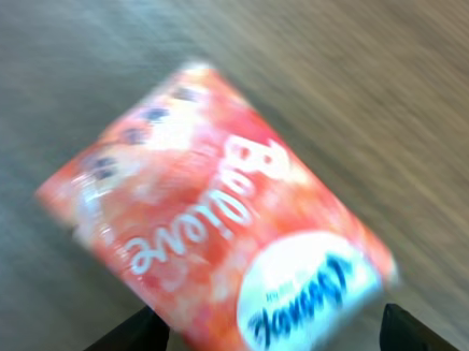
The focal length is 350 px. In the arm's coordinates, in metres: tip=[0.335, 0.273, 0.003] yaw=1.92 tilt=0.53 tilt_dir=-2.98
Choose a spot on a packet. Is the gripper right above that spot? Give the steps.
Packet: at (195, 204)
Spot straight below the gripper: (273, 319)
Gap right in the picture ~ -0.019 m
Gap up in the picture ~ 0.030 m
Picture right, in the arm's axes = (cos(yaw), sin(yaw)) = (cos(1.92), sin(1.92)) = (-0.342, 0.940)
Picture up, in the arm's axes = (-sin(yaw), cos(yaw)) = (-0.940, -0.342)
Move = gap right * picture right + gap up * picture up = -0.019 * (-0.342, 0.940) + 0.030 * (-0.940, -0.342) = (-0.022, -0.028) m
Goal = tip + move = (0.335, 0.273) + (-0.022, -0.028) = (0.313, 0.245) m
Distance to move = sqrt((-0.022)**2 + (-0.028)**2) = 0.036 m
Lined up (within 0.02 m)? 0.036 >= 0.02, so no
